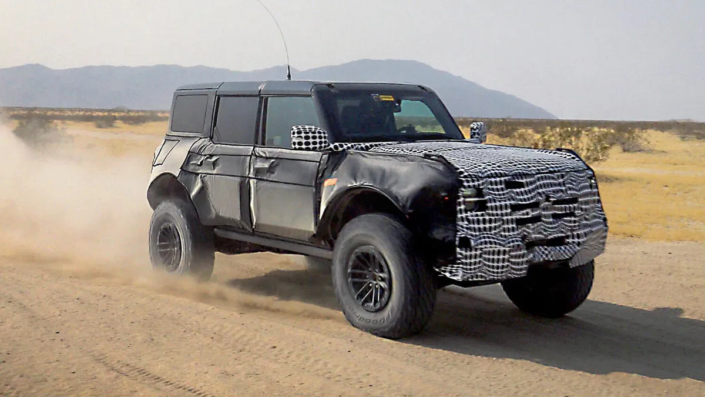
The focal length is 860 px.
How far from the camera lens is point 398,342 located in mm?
6523

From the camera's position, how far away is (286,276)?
32.5 ft

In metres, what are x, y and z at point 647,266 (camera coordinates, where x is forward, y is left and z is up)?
(10.31, -3.53, -0.81)

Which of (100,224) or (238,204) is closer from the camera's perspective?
(238,204)

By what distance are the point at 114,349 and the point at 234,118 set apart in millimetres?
2880

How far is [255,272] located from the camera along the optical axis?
10141 mm

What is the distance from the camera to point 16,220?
1420cm

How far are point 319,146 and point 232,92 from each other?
5.90 feet

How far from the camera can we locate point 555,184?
658cm

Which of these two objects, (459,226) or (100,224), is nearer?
(459,226)

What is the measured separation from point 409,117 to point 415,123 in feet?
0.26

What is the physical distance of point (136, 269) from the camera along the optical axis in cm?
980

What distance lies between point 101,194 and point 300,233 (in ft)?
37.3

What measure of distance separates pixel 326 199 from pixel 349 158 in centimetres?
39

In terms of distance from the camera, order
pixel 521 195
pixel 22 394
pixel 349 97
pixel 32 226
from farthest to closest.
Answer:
pixel 32 226, pixel 349 97, pixel 521 195, pixel 22 394

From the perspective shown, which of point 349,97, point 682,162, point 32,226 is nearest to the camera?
point 349,97

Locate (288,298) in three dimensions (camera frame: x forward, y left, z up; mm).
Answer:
(8602, 636, -997)

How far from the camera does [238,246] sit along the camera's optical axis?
8688 mm

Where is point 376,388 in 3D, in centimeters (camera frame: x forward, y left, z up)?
(538, -15, -118)

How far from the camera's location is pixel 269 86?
8.03 metres

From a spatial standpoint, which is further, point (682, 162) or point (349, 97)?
point (682, 162)

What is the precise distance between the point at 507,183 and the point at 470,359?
1.30 m

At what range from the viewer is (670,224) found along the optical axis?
50.7 feet
